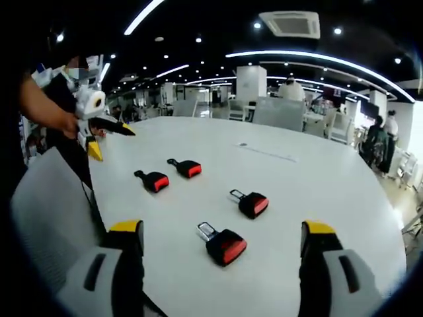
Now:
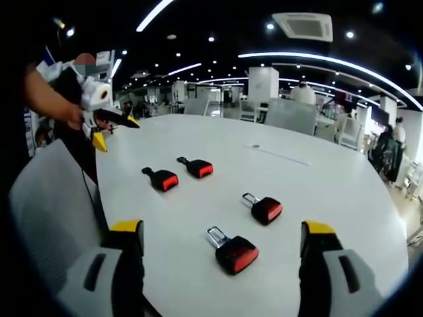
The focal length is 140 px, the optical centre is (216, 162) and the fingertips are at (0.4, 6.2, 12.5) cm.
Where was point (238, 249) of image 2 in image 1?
[227, 242]
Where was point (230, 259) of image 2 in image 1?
[219, 252]
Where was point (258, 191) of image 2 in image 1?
[245, 187]
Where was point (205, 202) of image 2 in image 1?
[195, 200]
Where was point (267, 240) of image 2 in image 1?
[254, 233]
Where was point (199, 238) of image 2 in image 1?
[191, 234]
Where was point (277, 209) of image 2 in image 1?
[263, 202]
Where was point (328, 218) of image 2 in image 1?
[318, 213]
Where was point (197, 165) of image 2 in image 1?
[187, 165]
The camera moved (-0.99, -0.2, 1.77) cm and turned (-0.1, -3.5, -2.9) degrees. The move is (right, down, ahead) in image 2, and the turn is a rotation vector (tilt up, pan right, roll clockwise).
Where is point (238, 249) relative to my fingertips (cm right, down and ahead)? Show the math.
In image 1: (227, 242)
Lens distortion: too large to triangulate
Estimated depth ≈ 15.9 cm
Right of the camera ≈ 2.9 cm
Down from the camera ≈ 11.8 cm
From the fingertips = (right, down, depth) − fingertips = (2.9, 11.8, 15.9) − (0.4, 6.2, 12.5) = (2.5, 5.6, 3.4) cm
Between the fingers? no
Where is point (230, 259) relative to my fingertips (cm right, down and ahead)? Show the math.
In image 1: (219, 252)
Lens distortion: too large to triangulate
Estimated depth ≈ 14.7 cm
Right of the camera ≈ 1.8 cm
Down from the camera ≈ 12.6 cm
From the fingertips = (right, down, depth) − fingertips = (1.8, 12.6, 14.7) − (0.4, 6.2, 12.5) = (1.4, 6.4, 2.2) cm
Between the fingers? no
